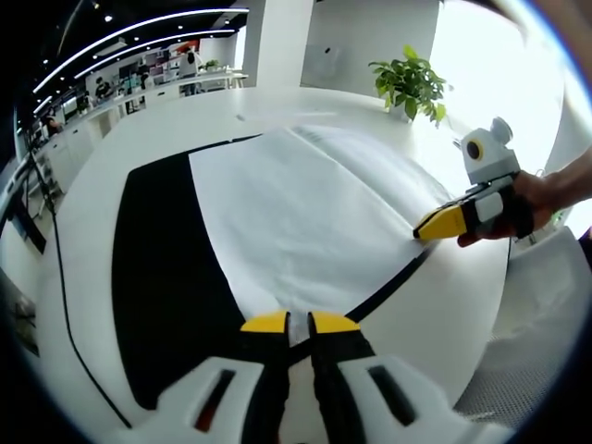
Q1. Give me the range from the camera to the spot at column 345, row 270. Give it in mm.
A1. 150 millimetres.

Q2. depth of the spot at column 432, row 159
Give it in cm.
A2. 39.5 centimetres.

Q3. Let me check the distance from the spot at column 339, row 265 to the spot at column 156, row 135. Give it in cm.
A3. 45.8 centimetres.

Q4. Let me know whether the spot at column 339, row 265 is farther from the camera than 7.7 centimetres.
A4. Yes.

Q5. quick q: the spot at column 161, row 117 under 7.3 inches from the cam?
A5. No.

